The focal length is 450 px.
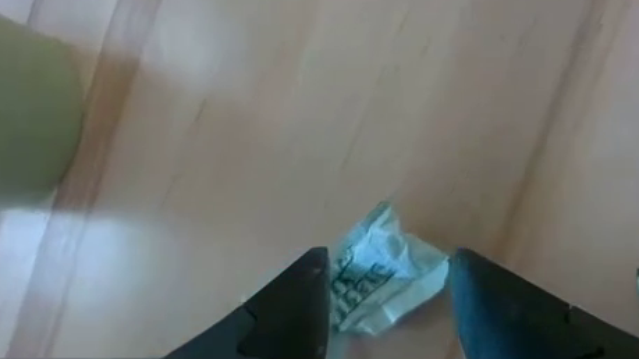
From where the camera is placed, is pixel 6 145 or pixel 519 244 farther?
pixel 6 145

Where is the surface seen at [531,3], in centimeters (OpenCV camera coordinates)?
(5.5, -4.6, 11.4)

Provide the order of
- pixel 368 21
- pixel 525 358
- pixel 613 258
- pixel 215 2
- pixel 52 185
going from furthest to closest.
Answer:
pixel 52 185, pixel 215 2, pixel 368 21, pixel 613 258, pixel 525 358

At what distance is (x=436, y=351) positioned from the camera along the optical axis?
118 millimetres

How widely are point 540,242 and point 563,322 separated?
0.155ft

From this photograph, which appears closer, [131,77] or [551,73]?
[551,73]

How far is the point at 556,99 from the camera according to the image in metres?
0.110

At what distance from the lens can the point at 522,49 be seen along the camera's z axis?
0.114 meters

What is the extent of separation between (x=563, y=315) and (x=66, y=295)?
0.587 feet

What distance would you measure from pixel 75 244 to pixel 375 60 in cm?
13.5

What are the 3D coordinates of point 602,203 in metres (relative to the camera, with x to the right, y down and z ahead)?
(0.068, 0.006, 0.104)

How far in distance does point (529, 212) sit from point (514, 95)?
3.1 cm

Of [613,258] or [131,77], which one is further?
[131,77]

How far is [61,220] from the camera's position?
0.184 metres

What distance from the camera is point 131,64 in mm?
173

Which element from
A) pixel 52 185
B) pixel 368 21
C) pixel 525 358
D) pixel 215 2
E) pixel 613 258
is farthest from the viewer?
pixel 52 185

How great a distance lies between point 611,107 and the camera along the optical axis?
0.342 ft

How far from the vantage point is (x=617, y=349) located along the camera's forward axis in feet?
0.187

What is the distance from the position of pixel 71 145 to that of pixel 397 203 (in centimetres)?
13.3

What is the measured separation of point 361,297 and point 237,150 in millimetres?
64

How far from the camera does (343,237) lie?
5.20 inches

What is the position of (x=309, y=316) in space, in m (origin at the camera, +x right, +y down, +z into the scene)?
(-0.002, 0.024, 0.077)

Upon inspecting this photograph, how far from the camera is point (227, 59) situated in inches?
6.08
